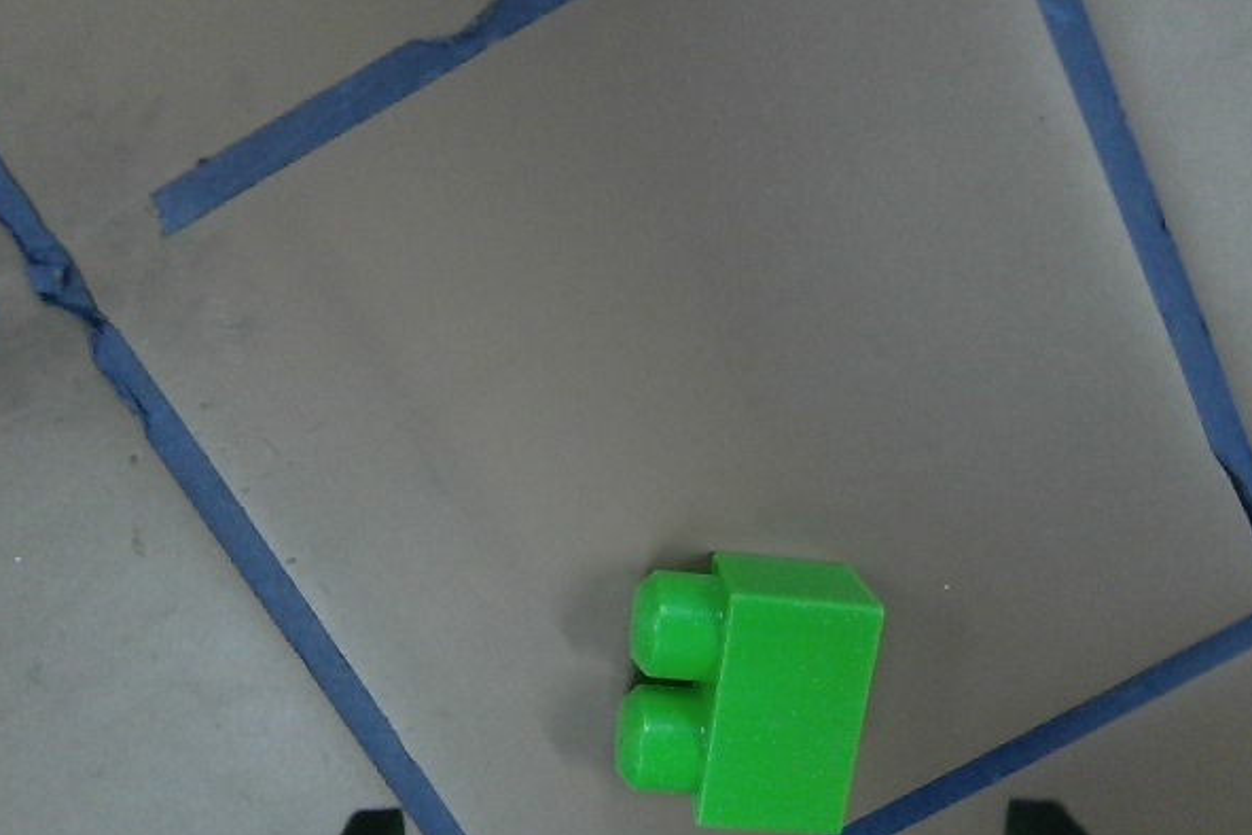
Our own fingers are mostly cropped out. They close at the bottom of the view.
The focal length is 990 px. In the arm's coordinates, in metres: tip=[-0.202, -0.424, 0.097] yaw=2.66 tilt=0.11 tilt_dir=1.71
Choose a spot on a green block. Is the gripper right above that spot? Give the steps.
Green block: at (757, 651)
Where the gripper would land: (656, 648)
Offset right in the image ≈ 0.023 m
Offset up in the image ≈ 0.001 m
Image right, in the arm's axes = (cos(yaw), sin(yaw)) = (cos(2.66), sin(2.66)) = (-0.886, 0.463)
Image up, in the arm's axes = (-sin(yaw), cos(yaw)) = (-0.463, -0.886)
Move = offset right * image right + offset up * image up = 0.023 * (-0.886, 0.463) + 0.001 * (-0.463, -0.886) = (-0.021, 0.010) m
Goal = tip + move = (-0.202, -0.424) + (-0.021, 0.010) = (-0.223, -0.414) m
Length of the move = sqrt((-0.021)^2 + 0.010^2) = 0.023 m
Lined up (within 0.02 m)? 0.023 >= 0.02, so no
